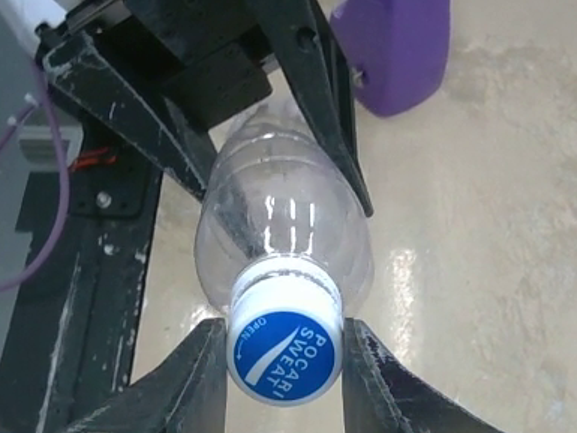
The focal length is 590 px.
For this image, determine the depth of the spot at pixel (135,177).
1. 36.9 cm
2. 56.6 cm
3. 133.8 cm
4. 87.1 cm
2

Is the spot at pixel (352,339) or is the spot at pixel (451,53) the farther one from the camera?
1. the spot at pixel (451,53)
2. the spot at pixel (352,339)
1

What is the depth separation between the spot at pixel (496,384) and the spot at pixel (406,86), the farther of the two?
1. 15.4 cm
2. 7.2 cm
3. 22.6 cm
4. 10.5 cm
4

how far is it the spot at pixel (26,411) to the spot at pixel (406,86)
1. 44.3 cm
2. 73.3 cm
1

